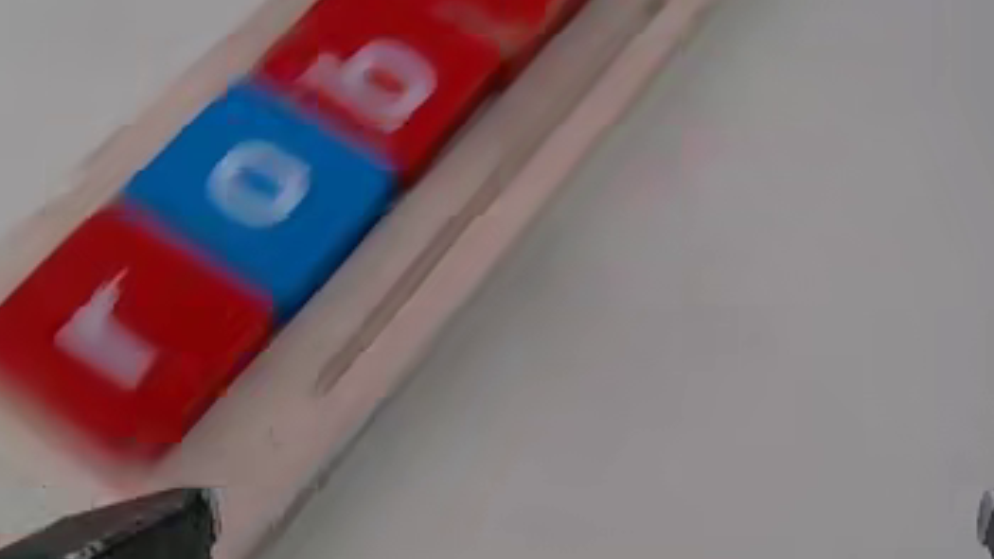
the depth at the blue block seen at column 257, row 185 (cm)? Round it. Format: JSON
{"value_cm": 17}
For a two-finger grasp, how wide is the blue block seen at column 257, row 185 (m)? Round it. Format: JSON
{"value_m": 0.03}
